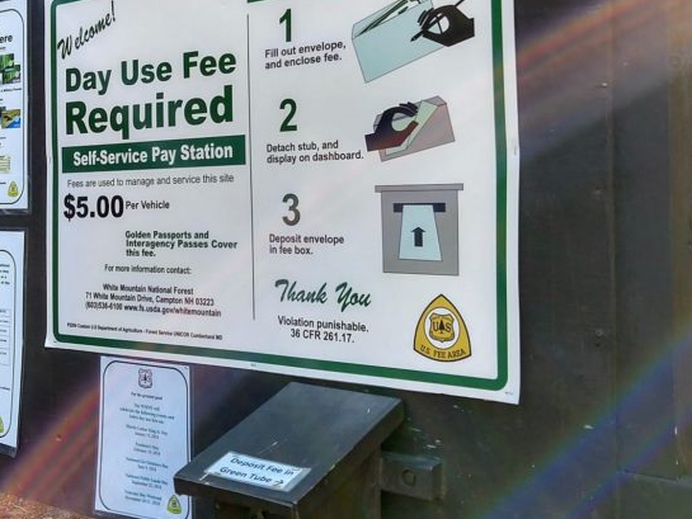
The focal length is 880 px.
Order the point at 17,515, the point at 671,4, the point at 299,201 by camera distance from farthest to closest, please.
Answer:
the point at 17,515, the point at 299,201, the point at 671,4

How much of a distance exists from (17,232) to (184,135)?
1.86 feet

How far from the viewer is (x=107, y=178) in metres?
1.89

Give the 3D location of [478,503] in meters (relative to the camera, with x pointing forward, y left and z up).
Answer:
(1.50, -0.21, -0.39)

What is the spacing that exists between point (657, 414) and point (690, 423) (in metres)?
0.07

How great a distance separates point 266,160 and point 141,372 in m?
0.56

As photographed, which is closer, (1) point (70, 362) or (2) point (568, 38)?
(2) point (568, 38)

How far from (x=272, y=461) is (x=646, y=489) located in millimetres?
549

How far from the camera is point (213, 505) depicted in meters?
1.56

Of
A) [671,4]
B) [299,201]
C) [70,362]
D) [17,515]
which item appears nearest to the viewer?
[671,4]

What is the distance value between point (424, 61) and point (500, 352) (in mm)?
484

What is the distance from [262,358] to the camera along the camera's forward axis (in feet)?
5.52

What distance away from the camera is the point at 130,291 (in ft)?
6.13

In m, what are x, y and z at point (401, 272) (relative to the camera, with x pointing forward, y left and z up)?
(1.51, -0.09, -0.02)

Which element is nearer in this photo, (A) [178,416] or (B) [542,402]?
(B) [542,402]

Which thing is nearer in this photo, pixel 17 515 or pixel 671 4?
pixel 671 4

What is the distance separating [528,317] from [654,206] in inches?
9.8

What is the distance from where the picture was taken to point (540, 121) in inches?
54.7

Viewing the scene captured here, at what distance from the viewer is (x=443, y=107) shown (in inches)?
57.5

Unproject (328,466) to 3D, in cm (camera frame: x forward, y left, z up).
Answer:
(140, 3, -31)

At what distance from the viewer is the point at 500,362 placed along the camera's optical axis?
144cm

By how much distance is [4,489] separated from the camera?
2087 millimetres

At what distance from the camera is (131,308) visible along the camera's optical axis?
1.87 meters
